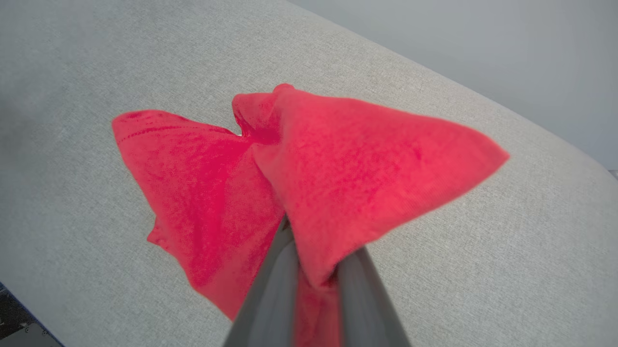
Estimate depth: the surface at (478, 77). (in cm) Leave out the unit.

45.9

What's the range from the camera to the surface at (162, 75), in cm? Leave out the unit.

28.6

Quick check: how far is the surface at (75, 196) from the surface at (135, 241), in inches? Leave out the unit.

3.4

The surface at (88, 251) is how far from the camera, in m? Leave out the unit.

0.226

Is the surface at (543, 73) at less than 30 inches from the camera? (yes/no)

Yes

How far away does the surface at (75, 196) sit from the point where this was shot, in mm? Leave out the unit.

240

